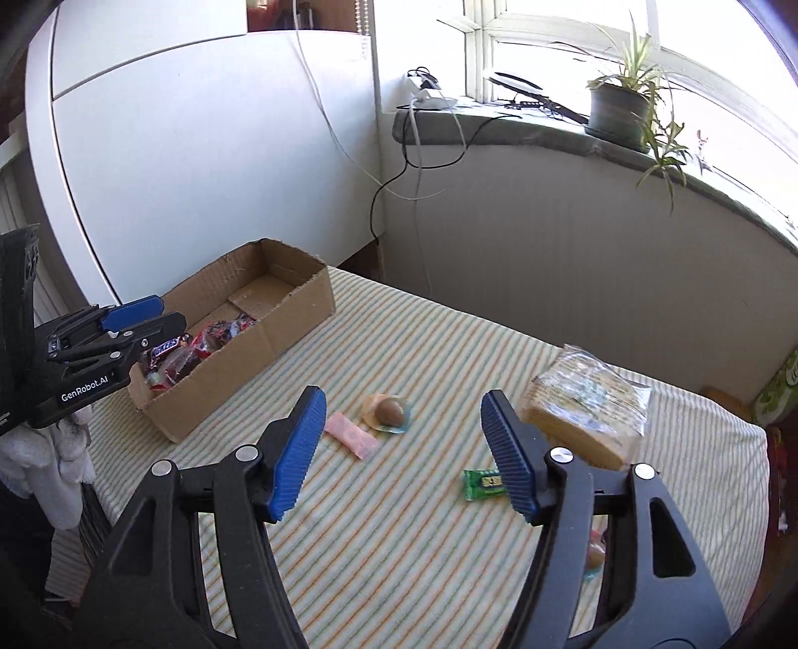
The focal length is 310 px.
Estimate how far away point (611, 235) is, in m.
0.46
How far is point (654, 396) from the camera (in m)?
0.23
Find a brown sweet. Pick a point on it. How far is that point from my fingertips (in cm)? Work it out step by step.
Where the fingertips would meet: at (403, 399), depth ≈ 12.9 cm
Brown sweet: at (389, 411), depth ≈ 25.0 cm
Ahead = object depth - fingertip depth = 25.0 - 12.9 = 12.1 cm
Right of the fingertips ≈ -1.1 cm
Down from the fingertips ≈ 4.4 cm
Distance = √(ahead² + right² + down²) = √(12.1² + (-1.1)² + 4.4²) = 12.9 cm
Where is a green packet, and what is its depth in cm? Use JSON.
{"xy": [478, 483], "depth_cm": 20.4}
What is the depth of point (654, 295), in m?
0.46
